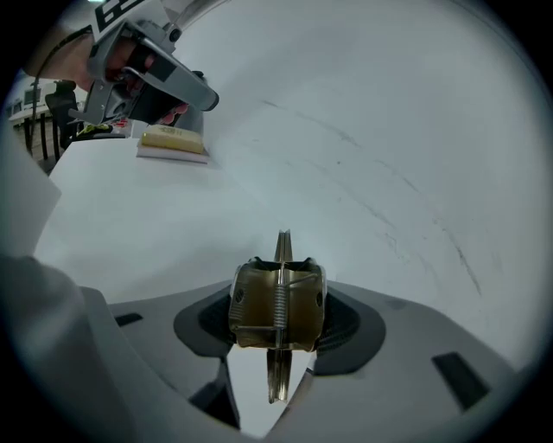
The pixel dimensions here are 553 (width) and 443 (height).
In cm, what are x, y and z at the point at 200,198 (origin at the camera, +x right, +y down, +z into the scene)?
(-21.6, -5.5, 32.9)

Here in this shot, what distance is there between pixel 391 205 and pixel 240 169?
0.482 meters

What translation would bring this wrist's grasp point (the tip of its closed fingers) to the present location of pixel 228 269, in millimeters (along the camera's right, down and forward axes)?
(-90, 47, 131)

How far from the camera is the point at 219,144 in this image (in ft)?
1.589

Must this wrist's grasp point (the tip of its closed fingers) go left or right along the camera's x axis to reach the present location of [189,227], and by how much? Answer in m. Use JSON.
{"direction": "left", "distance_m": 0.186}

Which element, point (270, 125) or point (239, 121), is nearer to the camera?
point (270, 125)

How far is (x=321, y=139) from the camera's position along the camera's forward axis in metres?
0.302

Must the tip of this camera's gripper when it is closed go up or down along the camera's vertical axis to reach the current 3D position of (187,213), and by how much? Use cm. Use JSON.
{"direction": "up", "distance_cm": 6.6}

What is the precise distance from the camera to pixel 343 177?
29.9 cm

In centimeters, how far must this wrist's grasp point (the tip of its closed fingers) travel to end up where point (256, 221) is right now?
27.6

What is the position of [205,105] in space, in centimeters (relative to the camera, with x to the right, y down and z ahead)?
(-7.3, -11.5, 9.7)

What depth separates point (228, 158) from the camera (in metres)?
0.476

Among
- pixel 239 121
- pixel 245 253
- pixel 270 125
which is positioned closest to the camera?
pixel 245 253

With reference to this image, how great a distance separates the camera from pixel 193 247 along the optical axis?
0.229 metres

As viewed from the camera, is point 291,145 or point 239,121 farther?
point 239,121

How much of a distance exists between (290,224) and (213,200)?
0.796 ft

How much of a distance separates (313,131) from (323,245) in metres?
0.319

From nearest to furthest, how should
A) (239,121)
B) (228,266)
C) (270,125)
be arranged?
(228,266), (270,125), (239,121)

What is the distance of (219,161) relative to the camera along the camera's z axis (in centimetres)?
50.3

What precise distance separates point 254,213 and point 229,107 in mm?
454

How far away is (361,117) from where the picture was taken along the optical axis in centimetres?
23.7

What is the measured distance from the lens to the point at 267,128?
14.45 inches

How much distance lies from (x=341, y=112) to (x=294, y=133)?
141 mm

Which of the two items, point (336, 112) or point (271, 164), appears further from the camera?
point (271, 164)

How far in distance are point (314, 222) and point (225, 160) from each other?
0.423m

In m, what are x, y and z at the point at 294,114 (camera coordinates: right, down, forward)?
(0.048, -0.300, 0.317)

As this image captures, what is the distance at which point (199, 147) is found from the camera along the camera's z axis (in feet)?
1.335
